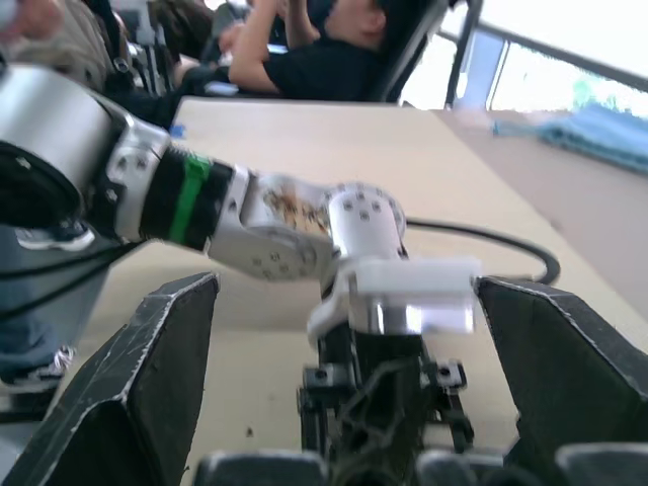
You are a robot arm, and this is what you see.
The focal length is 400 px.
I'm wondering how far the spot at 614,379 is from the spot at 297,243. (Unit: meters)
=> 0.184 m
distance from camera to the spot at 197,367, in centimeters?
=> 8.8 cm
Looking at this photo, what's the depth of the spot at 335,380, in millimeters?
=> 165 mm
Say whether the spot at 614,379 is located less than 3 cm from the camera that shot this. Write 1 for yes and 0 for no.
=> 0
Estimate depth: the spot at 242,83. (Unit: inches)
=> 39.2 in
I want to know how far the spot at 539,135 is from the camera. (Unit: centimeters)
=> 60.4 cm
